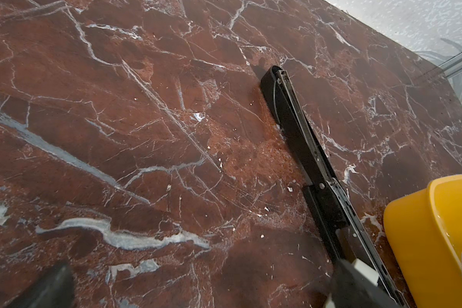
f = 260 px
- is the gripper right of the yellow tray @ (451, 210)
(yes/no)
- no
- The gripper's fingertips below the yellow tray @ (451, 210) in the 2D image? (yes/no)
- yes
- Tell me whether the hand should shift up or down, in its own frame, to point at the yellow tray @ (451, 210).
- down
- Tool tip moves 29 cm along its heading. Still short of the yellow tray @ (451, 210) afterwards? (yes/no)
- no
